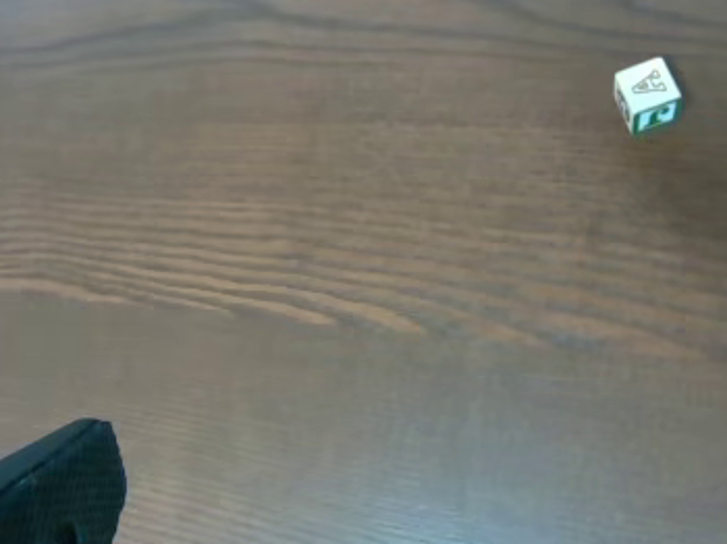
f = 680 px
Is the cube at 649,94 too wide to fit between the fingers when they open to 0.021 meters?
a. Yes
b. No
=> a
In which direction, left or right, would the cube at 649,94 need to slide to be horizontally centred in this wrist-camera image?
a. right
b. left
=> b
